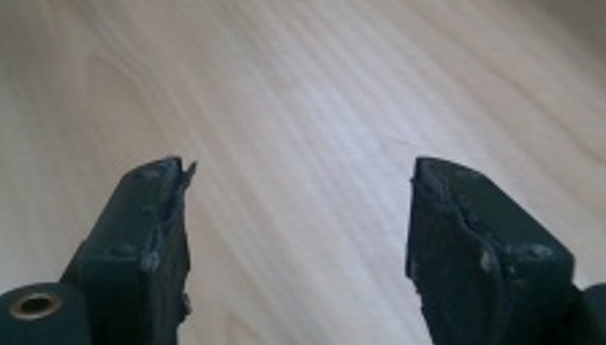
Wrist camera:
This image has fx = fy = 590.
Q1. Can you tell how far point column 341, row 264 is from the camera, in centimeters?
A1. 19.2 centimeters

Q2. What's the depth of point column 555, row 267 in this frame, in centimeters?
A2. 7.3 centimeters

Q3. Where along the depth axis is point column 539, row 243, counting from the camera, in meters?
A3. 0.076 meters

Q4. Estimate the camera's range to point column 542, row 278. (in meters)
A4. 0.074 meters

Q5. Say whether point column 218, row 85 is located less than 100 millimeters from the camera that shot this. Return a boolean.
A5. False

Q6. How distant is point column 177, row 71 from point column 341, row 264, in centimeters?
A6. 10.4 centimeters

